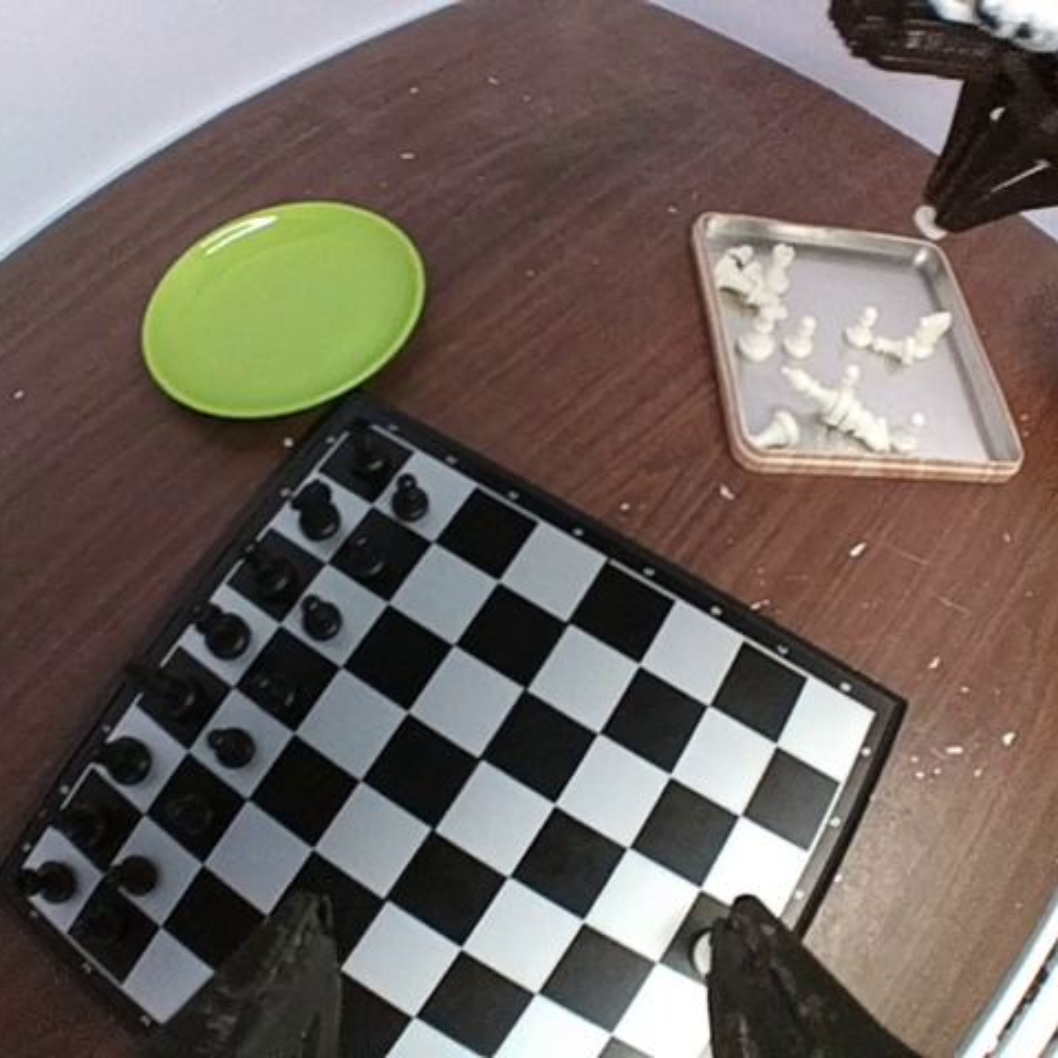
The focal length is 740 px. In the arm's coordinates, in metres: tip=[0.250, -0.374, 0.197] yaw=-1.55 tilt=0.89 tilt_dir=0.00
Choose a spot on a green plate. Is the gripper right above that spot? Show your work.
Green plate: at (298, 298)
Spot straight below the gripper: (508, 911)
Error right in the image ≈ -0.115 m
Error up in the image ≈ 0.288 m
Image right, in the arm's axes = (cos(yaw), sin(yaw)) = (cos(-1.55), sin(-1.55)) = (0.021, -1.000)
Image up, in the arm's axes = (-sin(yaw), cos(yaw)) = (1.000, 0.021)
Move = error right × image right + error up × image up = -0.115 × (0.021, -1.000) + 0.288 × (1.000, 0.021) = (0.286, 0.121) m
Goal = tip + move = (0.250, -0.374) + (0.286, 0.121) = (0.536, -0.253) m
Length of the move = √(0.286² + 0.121²) = 0.311 m
Lined up (within 0.02 m)? 0.311 ≥ 0.02, so no
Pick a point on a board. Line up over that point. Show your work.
Board: at (547, 750)
Spot straight below the gripper: (508, 911)
Error right in the image ≈ 0.014 m
Error up in the image ≈ 0.060 m
Image right, in the arm's axes = (cos(yaw), sin(yaw)) = (cos(-1.55), sin(-1.55)) = (0.021, -1.000)
Image up, in the arm's axes = (-sin(yaw), cos(yaw)) = (1.000, 0.021)
Move = error right × image right + error up × image up = 0.014 × (0.021, -1.000) + 0.060 × (1.000, 0.021) = (0.060, -0.013) m
Goal = tip + move = (0.250, -0.374) + (0.060, -0.013) = (0.310, -0.387) m
Length of the move = √(0.060² + (-0.013)²) = 0.061 m
Lined up already (within 0.02 m)? 0.061 ≥ 0.02, so no
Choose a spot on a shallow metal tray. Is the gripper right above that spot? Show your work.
Shallow metal tray: at (845, 270)
Spot straight below the gripper: (508, 911)
Error right in the image ≈ 0.198 m
Error up in the image ≈ 0.336 m
Image right, in the arm's axes = (cos(yaw), sin(yaw)) = (cos(-1.55), sin(-1.55)) = (0.021, -1.000)
Image up, in the arm's axes = (-sin(yaw), cos(yaw)) = (1.000, 0.021)
Move = error right × image right + error up × image up = 0.198 × (0.021, -1.000) + 0.336 × (1.000, 0.021) = (0.340, -0.191) m
Goal = tip + move = (0.250, -0.374) + (0.340, -0.191) = (0.590, -0.565) m
Length of the move = √(0.340² + (-0.191)²) = 0.390 m
Lined up (within 0.02 m)? 0.390 ≥ 0.02, so no
